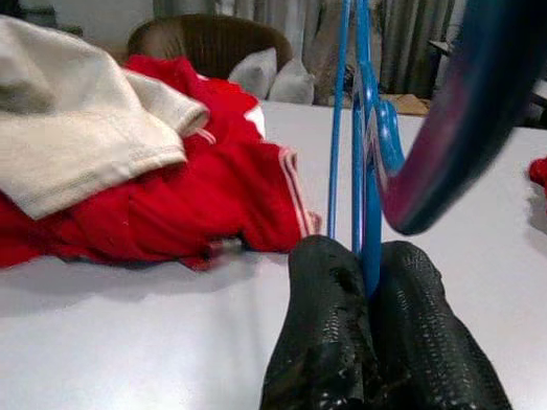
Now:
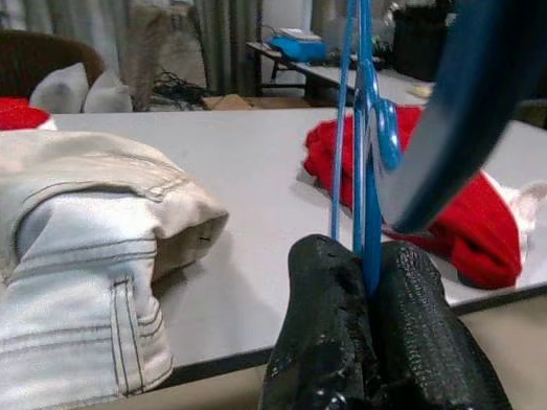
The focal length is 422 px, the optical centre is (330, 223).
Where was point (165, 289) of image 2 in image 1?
hidden
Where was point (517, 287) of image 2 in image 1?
out of view
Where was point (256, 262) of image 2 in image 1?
[510, 352]
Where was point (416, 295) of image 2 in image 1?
on the gripper
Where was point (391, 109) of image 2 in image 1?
on the gripper
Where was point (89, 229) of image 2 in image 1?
hidden
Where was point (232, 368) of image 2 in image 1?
out of view
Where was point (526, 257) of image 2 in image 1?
out of view
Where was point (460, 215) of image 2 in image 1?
out of view
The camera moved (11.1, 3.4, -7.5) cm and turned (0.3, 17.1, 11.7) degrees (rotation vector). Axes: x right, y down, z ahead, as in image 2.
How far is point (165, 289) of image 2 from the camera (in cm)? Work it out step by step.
Same point in image 1: hidden, so can't triangulate
Estimated depth: about 32.4 cm
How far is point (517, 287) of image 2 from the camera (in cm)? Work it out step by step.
Same point in image 1: out of view, so can't triangulate
Estimated depth: about 36.5 cm
